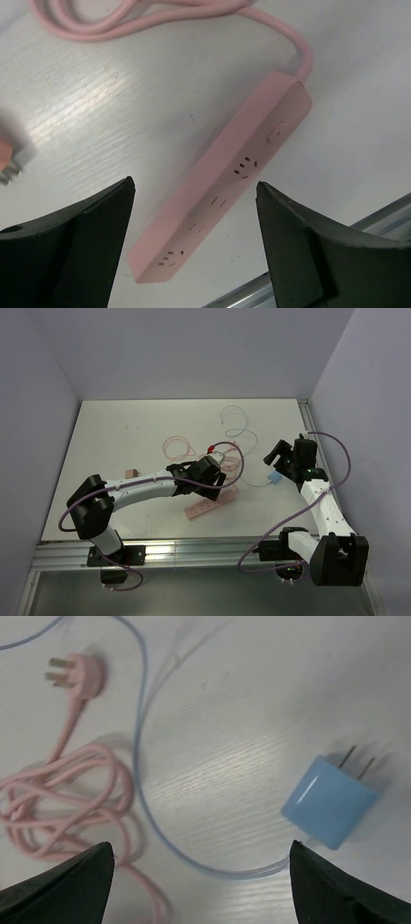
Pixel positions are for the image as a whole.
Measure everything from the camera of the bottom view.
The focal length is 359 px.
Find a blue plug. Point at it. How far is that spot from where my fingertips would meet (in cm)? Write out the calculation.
Where the fingertips would meet: at (199, 850), depth ≈ 14.9 cm
Blue plug: at (331, 801), depth ≈ 20.7 cm
Forward = object depth - fingertip depth = 20.7 - 14.9 = 5.8 cm
Right of the fingertips ≈ 7.4 cm
Down from the fingertips ≈ -2.1 cm
Total distance = √(forward² + right² + down²) = √(5.8² + 7.4² + (-2.1)²) = 9.6 cm
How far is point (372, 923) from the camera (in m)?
0.071
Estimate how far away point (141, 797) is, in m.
0.304
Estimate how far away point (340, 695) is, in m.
0.221
